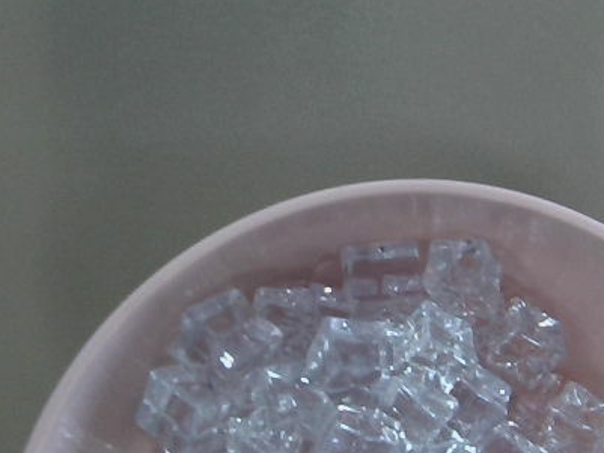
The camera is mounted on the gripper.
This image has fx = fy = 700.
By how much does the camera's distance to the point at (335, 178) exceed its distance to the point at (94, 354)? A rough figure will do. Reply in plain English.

10 centimetres farther.

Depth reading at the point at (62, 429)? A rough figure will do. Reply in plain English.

17 centimetres from the camera.

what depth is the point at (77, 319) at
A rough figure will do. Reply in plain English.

27 centimetres or so.

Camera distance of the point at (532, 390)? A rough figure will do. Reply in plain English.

Around 23 centimetres.

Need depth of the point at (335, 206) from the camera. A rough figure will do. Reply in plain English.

Estimated at 18 centimetres.

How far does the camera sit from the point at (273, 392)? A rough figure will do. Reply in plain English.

I'd say 21 centimetres.

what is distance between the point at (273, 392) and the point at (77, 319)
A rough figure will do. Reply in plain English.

Straight line: 10 centimetres.

